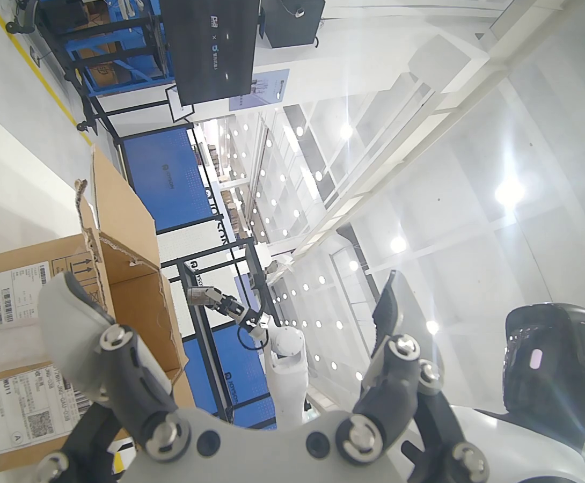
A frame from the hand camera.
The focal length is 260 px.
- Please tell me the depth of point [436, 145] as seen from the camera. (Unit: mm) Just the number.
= 5457
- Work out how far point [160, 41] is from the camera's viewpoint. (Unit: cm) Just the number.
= 218.1
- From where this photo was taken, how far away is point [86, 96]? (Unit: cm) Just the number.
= 244.9
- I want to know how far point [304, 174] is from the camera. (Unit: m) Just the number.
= 5.885
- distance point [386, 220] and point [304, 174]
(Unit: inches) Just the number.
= 84.0
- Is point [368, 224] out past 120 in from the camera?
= Yep
